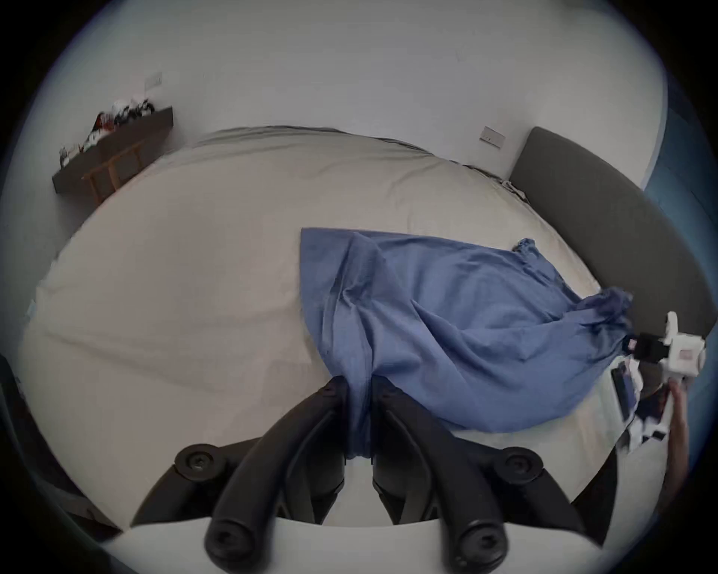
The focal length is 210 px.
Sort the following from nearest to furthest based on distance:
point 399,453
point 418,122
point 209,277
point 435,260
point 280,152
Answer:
1. point 399,453
2. point 209,277
3. point 435,260
4. point 280,152
5. point 418,122

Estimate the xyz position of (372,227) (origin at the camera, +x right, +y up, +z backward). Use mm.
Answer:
(25, 114, -388)

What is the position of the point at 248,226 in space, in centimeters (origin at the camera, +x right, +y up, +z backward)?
(-19.4, 10.7, -33.0)

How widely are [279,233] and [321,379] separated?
0.244m

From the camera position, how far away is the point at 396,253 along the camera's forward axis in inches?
12.71

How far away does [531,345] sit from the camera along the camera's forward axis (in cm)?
24.1

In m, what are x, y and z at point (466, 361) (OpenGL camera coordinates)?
(0.124, -0.086, -0.218)

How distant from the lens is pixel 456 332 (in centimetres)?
23.0

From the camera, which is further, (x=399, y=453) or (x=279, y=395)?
(x=279, y=395)

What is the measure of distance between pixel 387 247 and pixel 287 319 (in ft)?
0.609

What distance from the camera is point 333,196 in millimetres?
441

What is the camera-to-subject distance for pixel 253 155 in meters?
0.562

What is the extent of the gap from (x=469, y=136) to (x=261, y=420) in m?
1.500

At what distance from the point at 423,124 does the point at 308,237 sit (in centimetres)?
112.1

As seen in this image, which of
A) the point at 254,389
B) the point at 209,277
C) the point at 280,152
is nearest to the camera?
the point at 254,389

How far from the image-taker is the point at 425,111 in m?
0.866

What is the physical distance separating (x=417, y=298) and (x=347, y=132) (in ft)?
3.717

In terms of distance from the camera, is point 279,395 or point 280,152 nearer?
point 279,395

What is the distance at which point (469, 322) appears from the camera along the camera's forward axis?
257mm

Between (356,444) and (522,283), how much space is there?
42.0 centimetres

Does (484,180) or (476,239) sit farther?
(484,180)

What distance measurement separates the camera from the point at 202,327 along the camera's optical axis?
0.207 m

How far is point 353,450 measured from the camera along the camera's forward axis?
85 millimetres
